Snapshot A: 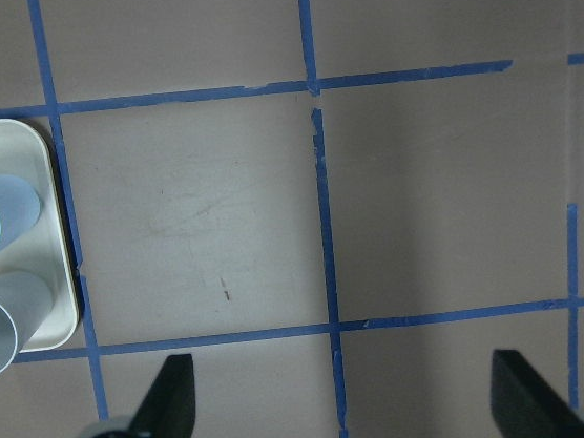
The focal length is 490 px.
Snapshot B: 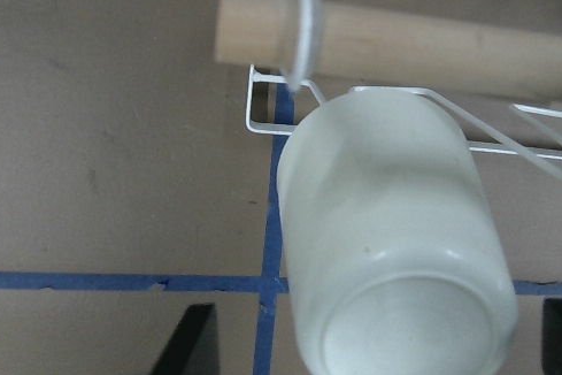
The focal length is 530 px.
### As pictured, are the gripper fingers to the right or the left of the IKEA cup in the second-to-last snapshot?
right

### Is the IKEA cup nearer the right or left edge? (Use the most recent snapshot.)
right

